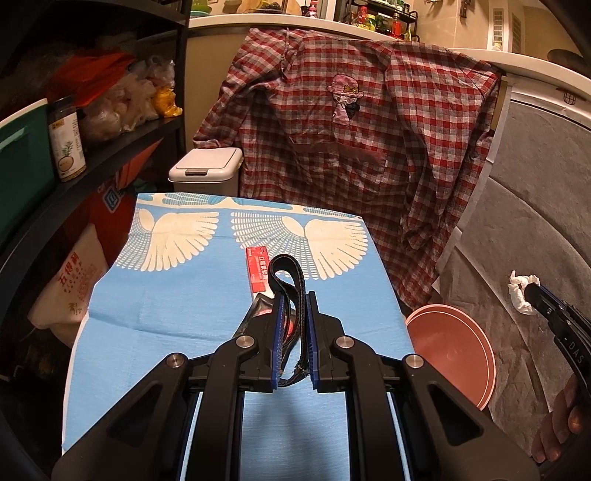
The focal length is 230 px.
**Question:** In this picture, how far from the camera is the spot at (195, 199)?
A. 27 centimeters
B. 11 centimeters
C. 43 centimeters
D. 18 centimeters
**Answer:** C.

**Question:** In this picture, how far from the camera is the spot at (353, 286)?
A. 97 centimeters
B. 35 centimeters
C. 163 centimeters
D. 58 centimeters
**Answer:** B.

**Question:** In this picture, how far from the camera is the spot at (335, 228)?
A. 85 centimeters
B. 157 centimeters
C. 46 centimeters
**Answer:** C.

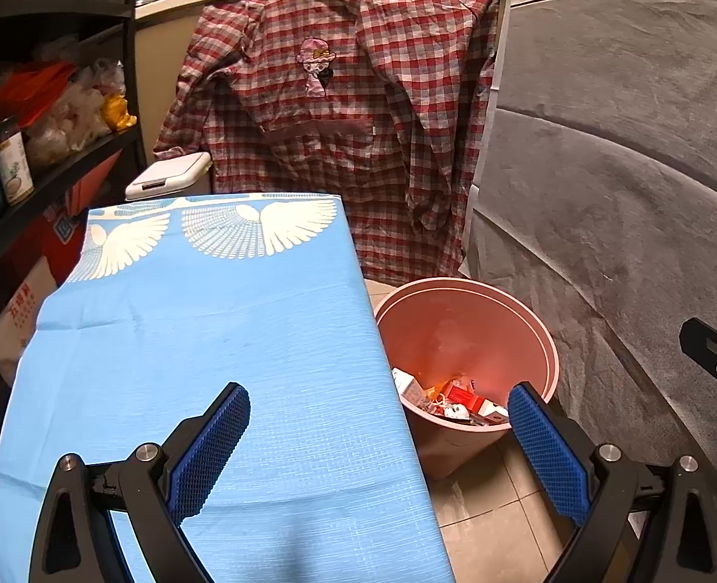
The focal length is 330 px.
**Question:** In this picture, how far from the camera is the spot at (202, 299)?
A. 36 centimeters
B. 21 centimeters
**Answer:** A.

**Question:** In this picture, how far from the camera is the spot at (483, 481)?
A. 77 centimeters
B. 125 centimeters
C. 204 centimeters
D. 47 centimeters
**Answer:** D.

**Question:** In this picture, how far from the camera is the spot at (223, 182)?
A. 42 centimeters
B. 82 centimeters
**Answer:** B.

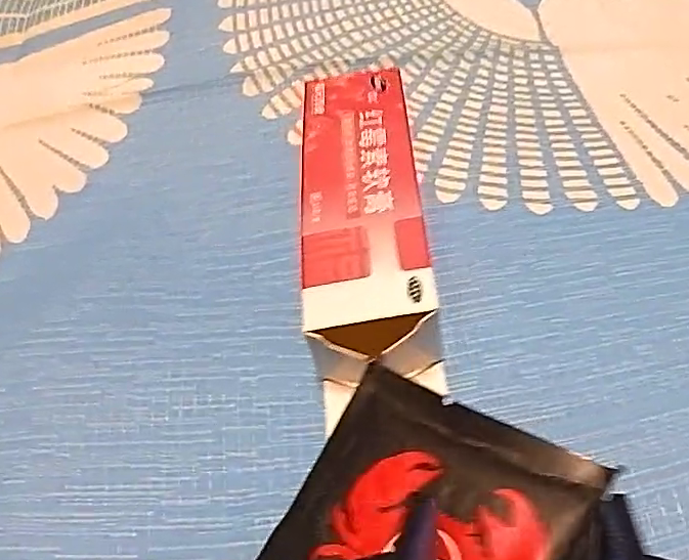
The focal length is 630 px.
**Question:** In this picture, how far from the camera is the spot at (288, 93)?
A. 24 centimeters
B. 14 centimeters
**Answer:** A.

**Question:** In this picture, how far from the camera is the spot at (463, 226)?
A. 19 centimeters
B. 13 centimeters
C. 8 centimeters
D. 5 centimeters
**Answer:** A.

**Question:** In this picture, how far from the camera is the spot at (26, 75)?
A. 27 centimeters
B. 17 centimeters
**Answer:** A.

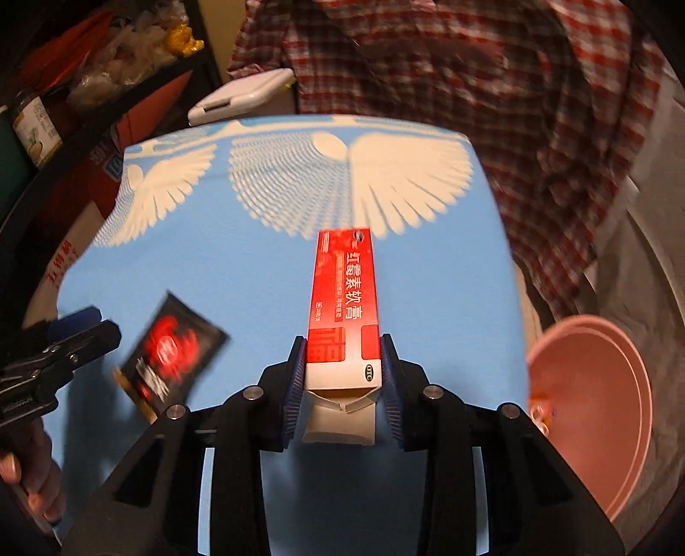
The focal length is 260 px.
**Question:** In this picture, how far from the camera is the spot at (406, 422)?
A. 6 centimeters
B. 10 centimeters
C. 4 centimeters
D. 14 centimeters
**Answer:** A.

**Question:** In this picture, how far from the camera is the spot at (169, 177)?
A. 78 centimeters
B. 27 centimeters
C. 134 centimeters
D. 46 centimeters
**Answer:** B.

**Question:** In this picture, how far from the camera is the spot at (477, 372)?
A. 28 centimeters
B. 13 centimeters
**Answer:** B.

